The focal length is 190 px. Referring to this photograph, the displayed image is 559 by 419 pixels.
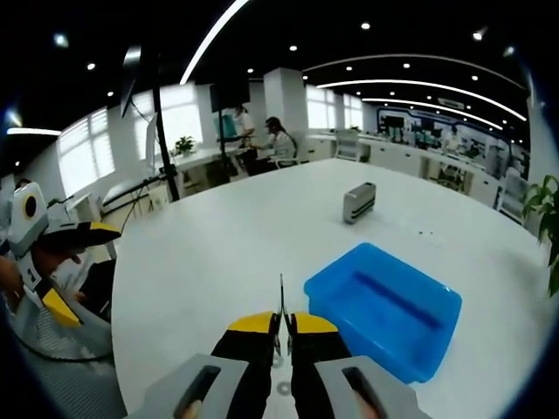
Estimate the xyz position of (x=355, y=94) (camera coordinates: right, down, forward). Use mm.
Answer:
(2593, -4591, 4983)

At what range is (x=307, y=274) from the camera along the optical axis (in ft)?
0.882

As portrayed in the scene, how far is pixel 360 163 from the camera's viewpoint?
925mm

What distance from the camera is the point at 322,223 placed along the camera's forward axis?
393 mm

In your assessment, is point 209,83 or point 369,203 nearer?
point 369,203

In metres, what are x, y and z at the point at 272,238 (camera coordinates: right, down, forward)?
(-0.017, 0.028, 0.358)

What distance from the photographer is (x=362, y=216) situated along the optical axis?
1.302 feet

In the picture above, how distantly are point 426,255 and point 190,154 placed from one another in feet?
10.071

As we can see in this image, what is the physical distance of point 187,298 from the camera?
23.3 cm

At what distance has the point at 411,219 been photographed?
0.379 meters

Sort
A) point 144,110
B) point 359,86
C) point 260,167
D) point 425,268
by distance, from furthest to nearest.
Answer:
point 359,86
point 144,110
point 260,167
point 425,268

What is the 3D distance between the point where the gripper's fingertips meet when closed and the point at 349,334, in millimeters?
80

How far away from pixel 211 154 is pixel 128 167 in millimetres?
2637

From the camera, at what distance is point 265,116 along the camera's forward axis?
14.063 feet

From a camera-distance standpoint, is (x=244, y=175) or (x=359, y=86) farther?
(x=359, y=86)

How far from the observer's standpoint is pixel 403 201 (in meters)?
0.475

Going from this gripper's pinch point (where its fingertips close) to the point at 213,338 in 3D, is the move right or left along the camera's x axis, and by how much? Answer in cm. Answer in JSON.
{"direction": "left", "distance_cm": 8.5}

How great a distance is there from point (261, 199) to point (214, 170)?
2.182 metres

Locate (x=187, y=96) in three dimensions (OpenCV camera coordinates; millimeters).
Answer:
(-2159, -2931, 3072)

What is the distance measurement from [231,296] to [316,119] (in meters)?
5.946

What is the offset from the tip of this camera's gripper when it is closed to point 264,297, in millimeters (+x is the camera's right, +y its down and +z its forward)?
(-28, 37, 111)

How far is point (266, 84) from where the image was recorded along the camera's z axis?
338.1cm

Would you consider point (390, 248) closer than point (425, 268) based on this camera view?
No

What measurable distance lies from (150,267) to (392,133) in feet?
19.155

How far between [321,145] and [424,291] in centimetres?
323.5

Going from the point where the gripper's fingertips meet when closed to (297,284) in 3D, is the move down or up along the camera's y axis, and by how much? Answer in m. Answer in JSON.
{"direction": "down", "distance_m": 0.023}

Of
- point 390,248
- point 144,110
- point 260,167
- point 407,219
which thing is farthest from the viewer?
point 144,110
